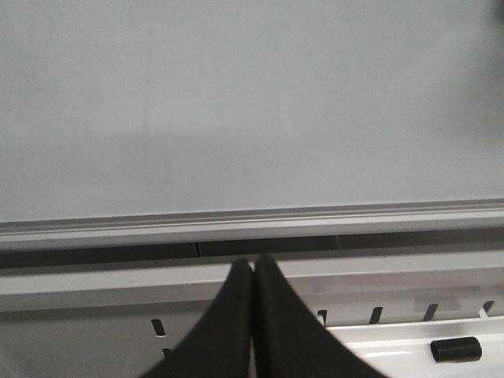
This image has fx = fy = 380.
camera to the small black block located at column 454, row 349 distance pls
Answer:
The camera is 10.2 inches from the small black block located at column 454, row 349.
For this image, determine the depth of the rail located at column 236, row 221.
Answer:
Roughly 9.2 inches.
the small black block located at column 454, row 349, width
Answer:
It measures about 0.6 inches.
